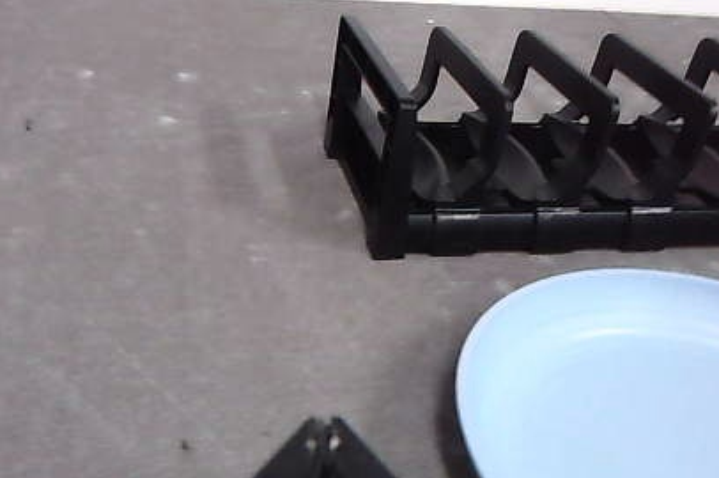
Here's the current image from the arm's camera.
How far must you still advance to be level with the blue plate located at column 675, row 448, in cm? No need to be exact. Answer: Roughly 14 centimetres.
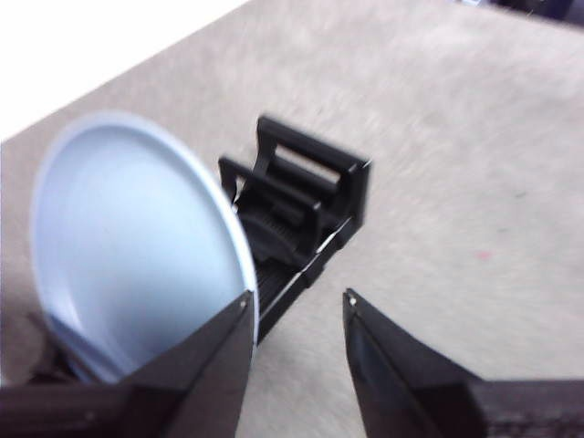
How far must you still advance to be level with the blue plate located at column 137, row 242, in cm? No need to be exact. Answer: Roughly 14 centimetres.
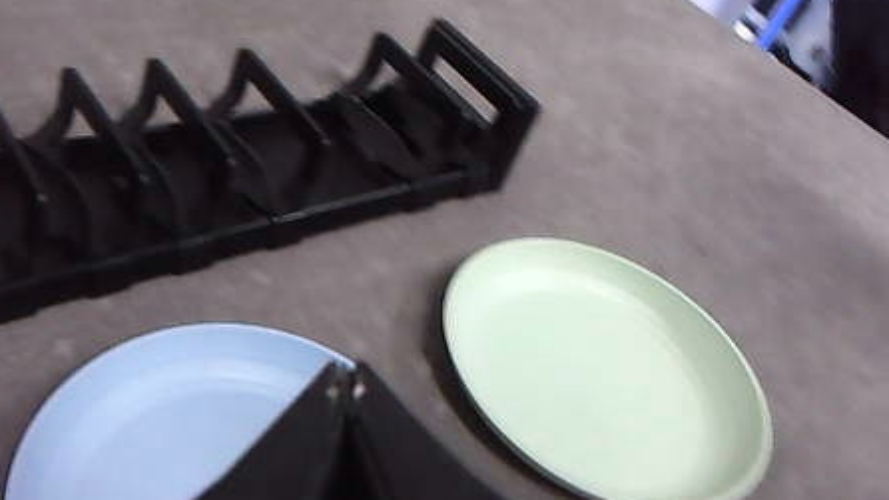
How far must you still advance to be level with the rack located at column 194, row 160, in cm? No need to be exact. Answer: Roughly 41 centimetres.
